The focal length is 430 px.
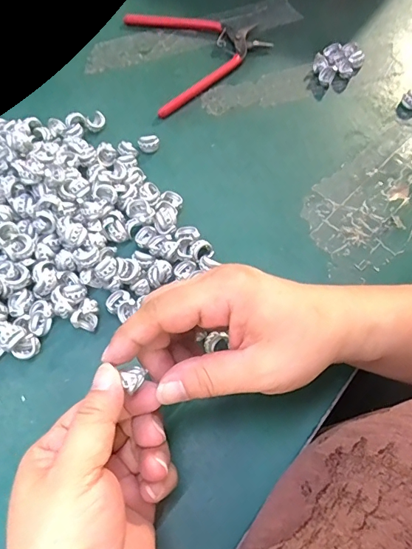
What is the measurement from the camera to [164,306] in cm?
20.8

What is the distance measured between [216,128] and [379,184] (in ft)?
0.480

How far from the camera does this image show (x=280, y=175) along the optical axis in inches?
14.21

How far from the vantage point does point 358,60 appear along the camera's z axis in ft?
1.344

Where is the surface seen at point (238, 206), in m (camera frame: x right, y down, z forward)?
(0.026, -0.054, 0.348)

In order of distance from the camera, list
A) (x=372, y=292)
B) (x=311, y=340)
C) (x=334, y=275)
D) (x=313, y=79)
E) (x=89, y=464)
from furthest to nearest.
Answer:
(x=313, y=79) → (x=334, y=275) → (x=372, y=292) → (x=311, y=340) → (x=89, y=464)

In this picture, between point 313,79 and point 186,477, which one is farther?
point 313,79

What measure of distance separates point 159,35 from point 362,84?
0.206 meters

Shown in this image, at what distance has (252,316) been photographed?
0.205 metres

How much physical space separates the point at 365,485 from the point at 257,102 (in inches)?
12.87

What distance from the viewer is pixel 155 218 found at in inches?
12.86

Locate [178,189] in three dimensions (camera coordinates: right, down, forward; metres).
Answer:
(-0.023, -0.070, 0.356)

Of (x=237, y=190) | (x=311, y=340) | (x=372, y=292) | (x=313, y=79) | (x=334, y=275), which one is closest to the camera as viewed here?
(x=311, y=340)

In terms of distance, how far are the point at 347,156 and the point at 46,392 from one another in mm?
300

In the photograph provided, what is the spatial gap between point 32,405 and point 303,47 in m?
0.402

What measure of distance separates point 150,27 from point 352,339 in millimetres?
381

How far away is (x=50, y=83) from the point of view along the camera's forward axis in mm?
405

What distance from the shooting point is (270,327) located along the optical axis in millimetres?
205

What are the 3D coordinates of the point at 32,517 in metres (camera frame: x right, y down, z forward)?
(-0.070, 0.099, 0.175)

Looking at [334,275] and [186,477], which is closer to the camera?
[186,477]

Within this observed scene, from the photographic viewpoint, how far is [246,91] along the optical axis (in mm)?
402

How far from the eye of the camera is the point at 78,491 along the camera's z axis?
176 mm

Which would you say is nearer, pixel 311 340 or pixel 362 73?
pixel 311 340
